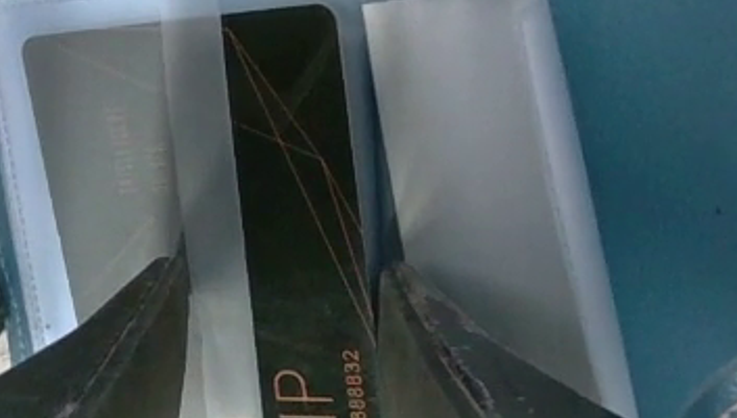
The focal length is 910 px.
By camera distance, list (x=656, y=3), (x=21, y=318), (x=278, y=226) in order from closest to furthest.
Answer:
(x=656, y=3), (x=278, y=226), (x=21, y=318)

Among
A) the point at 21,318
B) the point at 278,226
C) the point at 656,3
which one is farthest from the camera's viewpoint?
the point at 21,318

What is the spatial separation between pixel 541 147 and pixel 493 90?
0.40 inches

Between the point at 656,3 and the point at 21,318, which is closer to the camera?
the point at 656,3

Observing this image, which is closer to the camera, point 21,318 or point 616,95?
point 616,95

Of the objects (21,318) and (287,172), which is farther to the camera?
(21,318)

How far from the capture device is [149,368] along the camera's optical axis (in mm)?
109

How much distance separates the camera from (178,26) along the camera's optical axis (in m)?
0.14

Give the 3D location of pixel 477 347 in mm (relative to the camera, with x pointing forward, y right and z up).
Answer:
(105, 12, -16)

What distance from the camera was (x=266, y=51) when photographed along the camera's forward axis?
0.13 m

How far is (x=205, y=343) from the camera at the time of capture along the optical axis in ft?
0.50

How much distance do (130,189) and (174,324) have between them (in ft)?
0.10

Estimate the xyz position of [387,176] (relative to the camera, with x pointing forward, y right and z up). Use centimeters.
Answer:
(13.8, 0.3, 0.5)

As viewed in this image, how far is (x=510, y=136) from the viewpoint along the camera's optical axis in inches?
5.03

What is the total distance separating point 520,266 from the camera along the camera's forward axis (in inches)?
5.22

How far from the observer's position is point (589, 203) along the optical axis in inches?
5.08

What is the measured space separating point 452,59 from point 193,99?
0.136 ft

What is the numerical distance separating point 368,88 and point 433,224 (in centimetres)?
2.2

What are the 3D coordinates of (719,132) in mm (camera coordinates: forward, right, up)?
(121, 45, 10)

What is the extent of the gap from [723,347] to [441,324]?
42 millimetres

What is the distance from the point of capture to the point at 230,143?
14.0 cm

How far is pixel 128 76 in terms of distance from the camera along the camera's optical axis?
143 mm

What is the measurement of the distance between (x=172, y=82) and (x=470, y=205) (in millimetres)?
50
